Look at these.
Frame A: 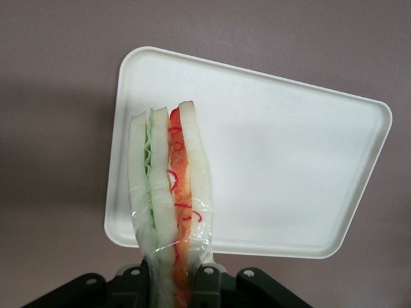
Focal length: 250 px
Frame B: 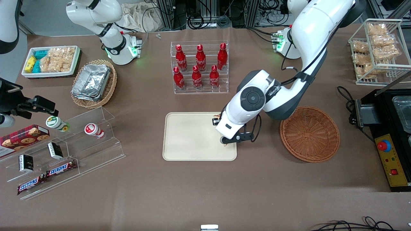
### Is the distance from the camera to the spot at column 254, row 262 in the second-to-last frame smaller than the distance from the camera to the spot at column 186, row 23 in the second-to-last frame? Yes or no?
no

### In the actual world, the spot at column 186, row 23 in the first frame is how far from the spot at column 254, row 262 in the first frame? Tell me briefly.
roughly 36.6 centimetres

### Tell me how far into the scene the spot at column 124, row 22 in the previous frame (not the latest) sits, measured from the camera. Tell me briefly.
Around 27.9 centimetres.

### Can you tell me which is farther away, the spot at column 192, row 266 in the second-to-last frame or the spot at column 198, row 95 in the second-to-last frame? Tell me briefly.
It's the spot at column 198, row 95 in the second-to-last frame.

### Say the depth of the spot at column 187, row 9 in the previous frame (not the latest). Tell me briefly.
28.5 centimetres.

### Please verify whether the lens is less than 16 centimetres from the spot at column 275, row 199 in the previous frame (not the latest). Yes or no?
no

